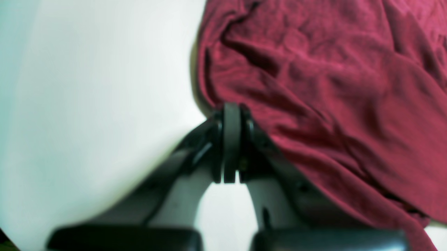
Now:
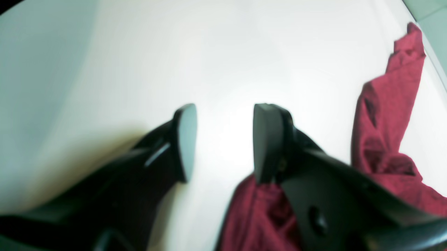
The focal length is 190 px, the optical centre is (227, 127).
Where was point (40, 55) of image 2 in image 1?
out of view
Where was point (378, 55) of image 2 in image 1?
out of view
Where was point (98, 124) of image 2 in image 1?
[74, 13]
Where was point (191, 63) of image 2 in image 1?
out of view
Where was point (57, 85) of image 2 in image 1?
out of view
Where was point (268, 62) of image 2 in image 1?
out of view
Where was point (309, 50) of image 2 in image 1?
out of view
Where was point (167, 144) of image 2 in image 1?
on the gripper
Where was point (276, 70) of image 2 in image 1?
out of view
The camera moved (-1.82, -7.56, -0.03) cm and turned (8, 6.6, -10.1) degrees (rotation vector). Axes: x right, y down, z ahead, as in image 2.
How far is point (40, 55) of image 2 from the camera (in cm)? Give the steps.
Match in image 1: out of view, so can't triangulate
Estimated depth ~ 12.0 cm
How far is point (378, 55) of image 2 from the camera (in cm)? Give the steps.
Match in image 1: out of view, so can't triangulate
Estimated depth ~ 30.7 cm
